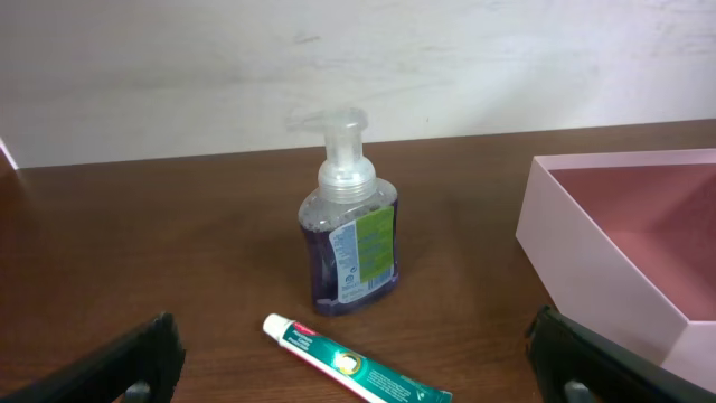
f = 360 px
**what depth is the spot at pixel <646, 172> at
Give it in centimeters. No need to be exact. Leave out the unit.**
33

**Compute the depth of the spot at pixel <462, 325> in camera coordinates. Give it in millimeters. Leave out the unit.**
293

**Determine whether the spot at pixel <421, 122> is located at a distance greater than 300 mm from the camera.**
yes

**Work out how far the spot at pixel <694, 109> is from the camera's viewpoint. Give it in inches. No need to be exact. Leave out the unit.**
24

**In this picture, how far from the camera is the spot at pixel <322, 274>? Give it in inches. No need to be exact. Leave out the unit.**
11

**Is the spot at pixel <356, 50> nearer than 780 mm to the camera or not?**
yes

